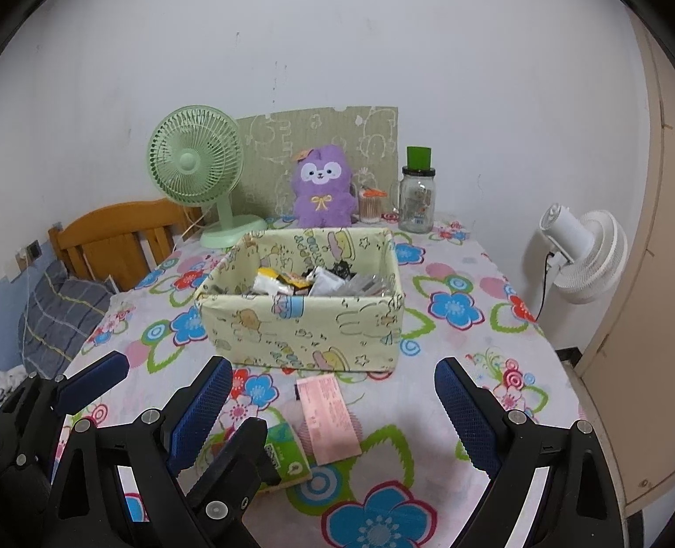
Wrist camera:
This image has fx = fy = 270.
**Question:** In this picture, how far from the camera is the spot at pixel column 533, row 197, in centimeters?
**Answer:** 62.4

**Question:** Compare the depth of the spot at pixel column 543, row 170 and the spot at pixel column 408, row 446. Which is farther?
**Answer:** spot at pixel column 543, row 170

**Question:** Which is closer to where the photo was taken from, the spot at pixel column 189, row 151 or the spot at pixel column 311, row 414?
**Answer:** spot at pixel column 311, row 414

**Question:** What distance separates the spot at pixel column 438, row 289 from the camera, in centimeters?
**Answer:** 38.7

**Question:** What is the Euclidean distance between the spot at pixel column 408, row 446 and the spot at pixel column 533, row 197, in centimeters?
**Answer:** 77.4

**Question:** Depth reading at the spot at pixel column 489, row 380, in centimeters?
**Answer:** 23.9

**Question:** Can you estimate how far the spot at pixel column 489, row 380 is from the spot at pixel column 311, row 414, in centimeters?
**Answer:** 18.7

